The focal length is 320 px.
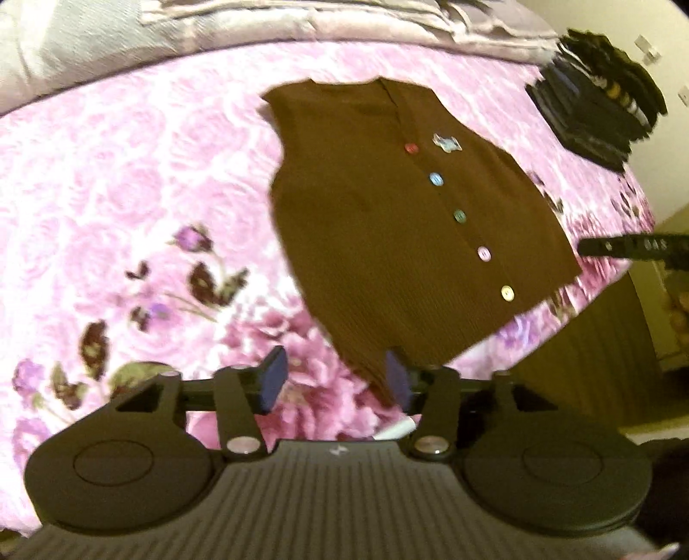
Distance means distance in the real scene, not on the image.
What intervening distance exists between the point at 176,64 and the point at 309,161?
0.393 m

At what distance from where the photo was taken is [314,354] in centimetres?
33.0

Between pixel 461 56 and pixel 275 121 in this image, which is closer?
pixel 275 121

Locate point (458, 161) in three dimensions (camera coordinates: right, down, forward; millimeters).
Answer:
(199, -202, 495)

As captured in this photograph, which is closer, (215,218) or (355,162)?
(215,218)

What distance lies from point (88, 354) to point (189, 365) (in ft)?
0.413

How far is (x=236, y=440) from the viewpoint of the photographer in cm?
6.2

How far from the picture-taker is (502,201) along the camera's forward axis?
0.476 metres

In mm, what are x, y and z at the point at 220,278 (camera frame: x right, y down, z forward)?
(-133, -4, 339)

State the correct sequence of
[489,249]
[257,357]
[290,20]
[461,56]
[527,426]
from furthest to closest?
1. [461,56]
2. [290,20]
3. [489,249]
4. [257,357]
5. [527,426]

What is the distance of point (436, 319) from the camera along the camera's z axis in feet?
1.220

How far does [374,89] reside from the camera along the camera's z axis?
0.539 m

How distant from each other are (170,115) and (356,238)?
36.3 centimetres

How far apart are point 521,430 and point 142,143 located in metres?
0.528

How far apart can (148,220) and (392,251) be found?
12.15 inches

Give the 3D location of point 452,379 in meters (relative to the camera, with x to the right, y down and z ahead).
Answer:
(0.034, 0.030, 0.091)

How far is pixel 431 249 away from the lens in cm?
41.1

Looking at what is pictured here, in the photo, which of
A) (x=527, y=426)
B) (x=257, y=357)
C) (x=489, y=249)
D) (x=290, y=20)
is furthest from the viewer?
(x=290, y=20)

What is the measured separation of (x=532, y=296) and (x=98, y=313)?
572 millimetres

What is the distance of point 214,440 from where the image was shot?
0.268 metres

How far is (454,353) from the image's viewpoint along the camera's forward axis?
360mm

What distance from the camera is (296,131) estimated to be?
443 millimetres
